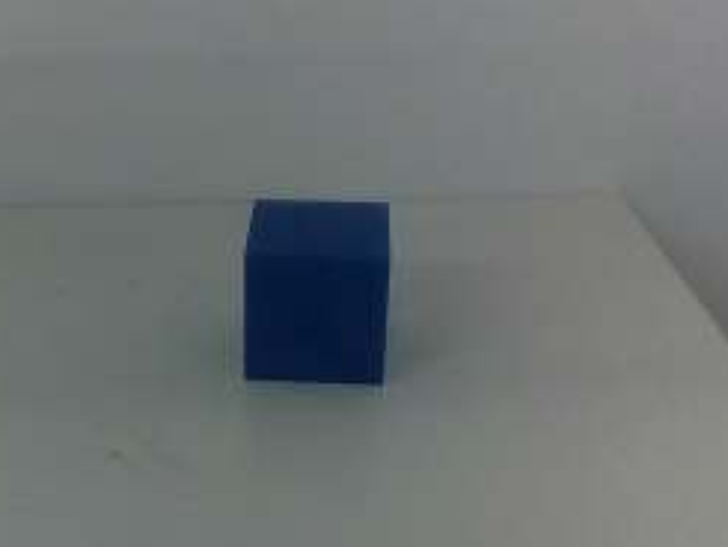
Question: Wider than 1 inch? I mean the blue cube. Reply YES or NO.
Answer: YES

